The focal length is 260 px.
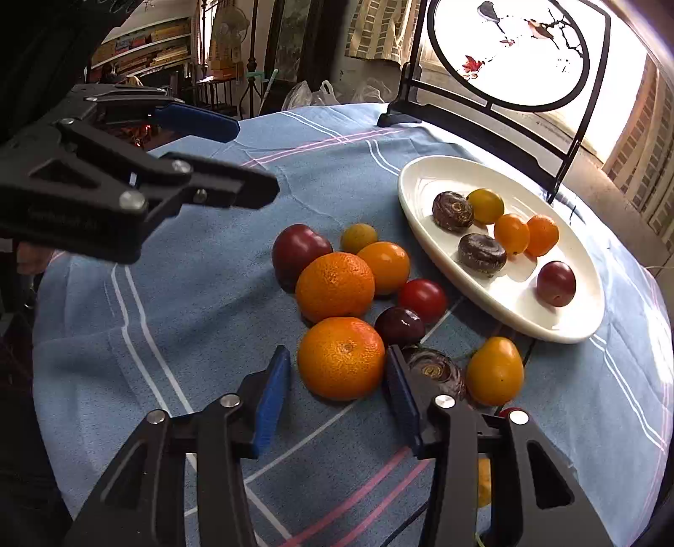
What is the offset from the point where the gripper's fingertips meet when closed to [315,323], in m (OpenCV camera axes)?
(-0.013, -0.016, 0.010)

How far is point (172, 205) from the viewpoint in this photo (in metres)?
0.07

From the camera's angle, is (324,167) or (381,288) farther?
(324,167)

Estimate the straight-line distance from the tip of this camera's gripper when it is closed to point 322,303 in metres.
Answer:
0.03

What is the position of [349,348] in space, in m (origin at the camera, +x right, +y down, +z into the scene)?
(0.005, 0.027, 0.112)

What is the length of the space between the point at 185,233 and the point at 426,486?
0.24 meters

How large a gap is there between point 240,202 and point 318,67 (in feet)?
5.18

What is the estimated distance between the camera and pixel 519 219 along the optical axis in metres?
0.19

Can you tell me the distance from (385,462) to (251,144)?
0.37 m

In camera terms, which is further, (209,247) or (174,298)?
(209,247)

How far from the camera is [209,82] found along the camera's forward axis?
6.208 ft

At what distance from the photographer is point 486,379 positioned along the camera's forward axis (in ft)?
0.39

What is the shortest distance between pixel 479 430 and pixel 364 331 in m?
0.07

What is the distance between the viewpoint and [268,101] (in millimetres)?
1377

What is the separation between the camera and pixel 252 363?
132mm

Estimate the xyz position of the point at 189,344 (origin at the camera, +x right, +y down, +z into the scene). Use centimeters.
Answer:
(-8.8, 3.4, 13.2)

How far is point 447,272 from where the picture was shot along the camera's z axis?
0.527ft

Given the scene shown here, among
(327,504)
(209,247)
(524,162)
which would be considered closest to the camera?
(327,504)

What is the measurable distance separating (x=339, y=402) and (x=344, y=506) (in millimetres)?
56

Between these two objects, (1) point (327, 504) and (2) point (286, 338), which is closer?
(1) point (327, 504)

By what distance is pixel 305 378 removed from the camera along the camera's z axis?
11.4 cm

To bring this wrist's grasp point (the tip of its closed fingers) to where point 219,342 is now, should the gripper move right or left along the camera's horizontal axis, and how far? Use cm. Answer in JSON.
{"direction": "left", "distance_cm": 7.0}

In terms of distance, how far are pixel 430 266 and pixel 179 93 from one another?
13.439 ft

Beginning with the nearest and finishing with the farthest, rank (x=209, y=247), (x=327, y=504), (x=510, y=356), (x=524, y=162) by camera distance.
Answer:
(x=327, y=504), (x=510, y=356), (x=209, y=247), (x=524, y=162)

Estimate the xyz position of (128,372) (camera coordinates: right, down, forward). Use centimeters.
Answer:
(-12.4, 5.1, 10.9)

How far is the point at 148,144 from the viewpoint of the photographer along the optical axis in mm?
2018

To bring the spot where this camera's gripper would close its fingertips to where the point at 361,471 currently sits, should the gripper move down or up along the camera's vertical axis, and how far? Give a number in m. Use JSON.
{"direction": "down", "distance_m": 0.053}
